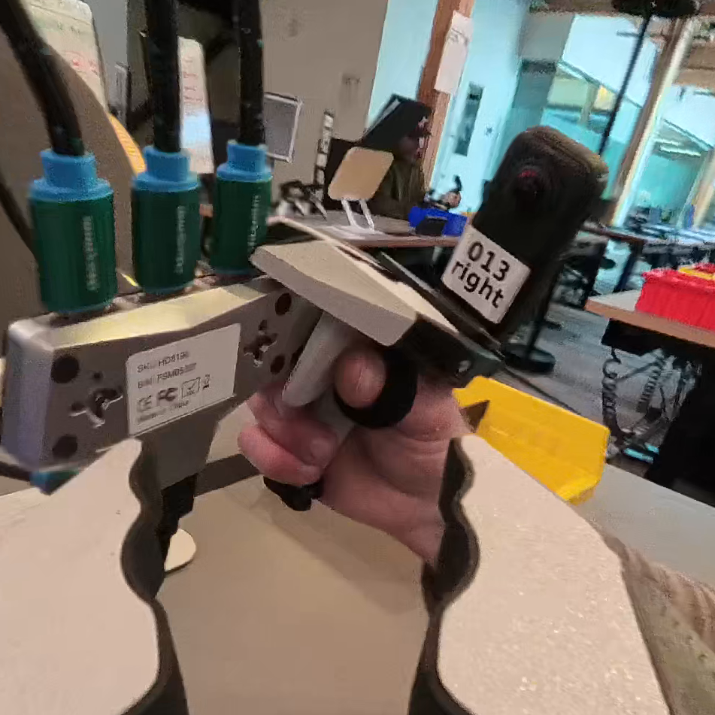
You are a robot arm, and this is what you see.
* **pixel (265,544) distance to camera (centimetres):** 51
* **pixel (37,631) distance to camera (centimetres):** 7
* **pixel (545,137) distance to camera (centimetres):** 29
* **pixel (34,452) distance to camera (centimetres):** 14
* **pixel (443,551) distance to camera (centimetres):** 10
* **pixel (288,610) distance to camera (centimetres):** 43
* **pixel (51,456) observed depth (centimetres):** 15
